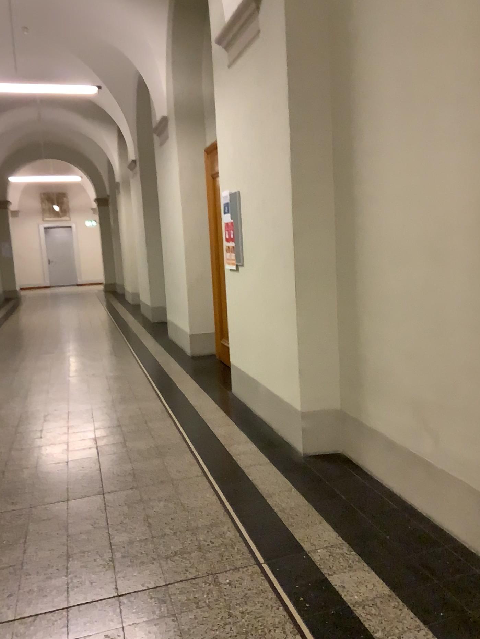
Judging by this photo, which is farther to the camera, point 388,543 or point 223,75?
point 223,75

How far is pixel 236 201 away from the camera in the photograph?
4.53 metres

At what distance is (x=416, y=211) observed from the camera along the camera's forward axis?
2615mm

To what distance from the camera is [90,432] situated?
426cm

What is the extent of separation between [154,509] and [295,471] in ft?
2.96

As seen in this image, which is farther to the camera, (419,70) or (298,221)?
(298,221)

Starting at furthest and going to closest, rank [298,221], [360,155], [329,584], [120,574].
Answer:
1. [298,221]
2. [360,155]
3. [120,574]
4. [329,584]

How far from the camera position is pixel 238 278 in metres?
4.66

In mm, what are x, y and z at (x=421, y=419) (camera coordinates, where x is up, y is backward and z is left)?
(-501, -2746, -906)

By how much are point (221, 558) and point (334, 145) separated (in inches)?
94.9

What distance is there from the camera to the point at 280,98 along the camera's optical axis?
3.36m

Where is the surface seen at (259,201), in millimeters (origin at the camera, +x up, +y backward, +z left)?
(855, -3958, -143)

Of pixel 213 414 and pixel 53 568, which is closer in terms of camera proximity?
pixel 53 568

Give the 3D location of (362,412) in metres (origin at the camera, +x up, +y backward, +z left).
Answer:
(-0.57, -3.37, -0.75)

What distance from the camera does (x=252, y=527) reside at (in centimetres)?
274

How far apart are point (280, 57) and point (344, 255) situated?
127 cm

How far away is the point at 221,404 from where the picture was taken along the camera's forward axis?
4.88 metres

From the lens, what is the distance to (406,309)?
9.15 feet

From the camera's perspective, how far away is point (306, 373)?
11.8 ft

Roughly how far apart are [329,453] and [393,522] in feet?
3.02

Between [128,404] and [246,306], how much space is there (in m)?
1.45

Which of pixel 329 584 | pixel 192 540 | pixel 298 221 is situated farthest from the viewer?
pixel 298 221

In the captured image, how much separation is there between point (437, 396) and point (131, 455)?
2.11 m
